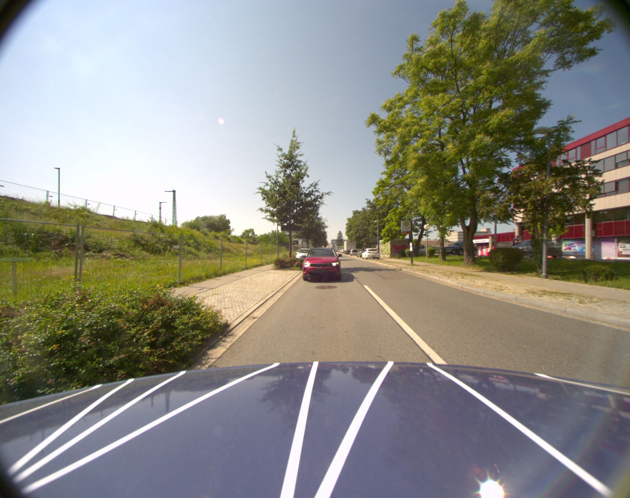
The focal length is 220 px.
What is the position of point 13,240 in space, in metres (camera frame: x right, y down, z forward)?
(-15.39, -0.56, 11.24)

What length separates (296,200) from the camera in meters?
15.3

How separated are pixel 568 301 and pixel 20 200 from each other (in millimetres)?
34854

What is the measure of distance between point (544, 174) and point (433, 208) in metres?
6.11

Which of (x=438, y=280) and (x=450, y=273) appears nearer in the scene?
(x=438, y=280)

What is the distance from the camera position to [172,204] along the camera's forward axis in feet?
193

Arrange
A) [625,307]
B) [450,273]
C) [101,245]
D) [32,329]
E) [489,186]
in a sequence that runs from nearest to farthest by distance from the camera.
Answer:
[32,329]
[625,307]
[489,186]
[450,273]
[101,245]

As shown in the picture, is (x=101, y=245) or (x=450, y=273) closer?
(x=450, y=273)

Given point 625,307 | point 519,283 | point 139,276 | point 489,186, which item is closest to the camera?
point 625,307

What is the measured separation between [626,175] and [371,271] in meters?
41.4

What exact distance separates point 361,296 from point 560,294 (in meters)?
6.09

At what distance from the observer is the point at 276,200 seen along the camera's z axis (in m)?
16.2

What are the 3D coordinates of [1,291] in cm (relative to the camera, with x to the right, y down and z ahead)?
(-855, 108, 601)

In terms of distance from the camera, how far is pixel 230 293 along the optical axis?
8.06m

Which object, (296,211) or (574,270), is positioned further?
(296,211)

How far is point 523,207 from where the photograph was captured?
9.22m

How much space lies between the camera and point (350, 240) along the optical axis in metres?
57.7

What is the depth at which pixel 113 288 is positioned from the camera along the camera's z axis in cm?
724

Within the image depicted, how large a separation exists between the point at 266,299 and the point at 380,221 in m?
37.8

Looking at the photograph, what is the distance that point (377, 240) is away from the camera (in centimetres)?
4620

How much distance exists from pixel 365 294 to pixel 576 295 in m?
6.22

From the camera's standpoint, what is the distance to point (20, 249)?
433 inches

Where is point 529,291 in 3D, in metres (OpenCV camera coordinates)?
(7.00, 1.32, 7.27)
